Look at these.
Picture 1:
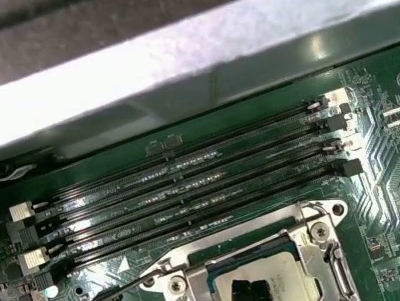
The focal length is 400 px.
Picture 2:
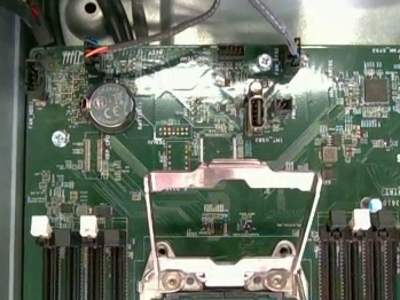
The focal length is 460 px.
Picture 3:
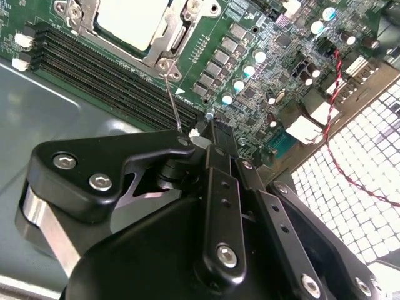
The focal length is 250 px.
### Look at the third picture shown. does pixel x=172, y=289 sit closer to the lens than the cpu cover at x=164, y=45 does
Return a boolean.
true

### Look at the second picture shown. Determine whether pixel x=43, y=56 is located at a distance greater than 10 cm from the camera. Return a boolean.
true

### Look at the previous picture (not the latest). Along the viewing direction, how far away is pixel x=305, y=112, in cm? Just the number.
21.4

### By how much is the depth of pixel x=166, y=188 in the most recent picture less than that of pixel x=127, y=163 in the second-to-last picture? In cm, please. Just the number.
9.6

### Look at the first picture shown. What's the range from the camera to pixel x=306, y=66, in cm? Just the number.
16.8

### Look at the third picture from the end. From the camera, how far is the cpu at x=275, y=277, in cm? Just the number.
17.6

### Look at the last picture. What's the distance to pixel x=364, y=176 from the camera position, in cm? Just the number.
14.3

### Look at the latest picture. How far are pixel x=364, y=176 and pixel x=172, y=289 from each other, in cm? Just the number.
13.4

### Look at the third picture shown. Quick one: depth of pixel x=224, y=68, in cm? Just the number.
19.0

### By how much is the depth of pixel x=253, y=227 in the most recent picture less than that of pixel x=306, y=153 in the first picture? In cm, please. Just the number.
9.1

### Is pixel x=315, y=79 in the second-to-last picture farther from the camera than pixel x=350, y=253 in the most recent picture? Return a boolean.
true

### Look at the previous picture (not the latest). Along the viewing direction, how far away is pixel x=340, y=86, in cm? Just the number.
21.6

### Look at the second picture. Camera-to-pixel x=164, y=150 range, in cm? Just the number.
21.0

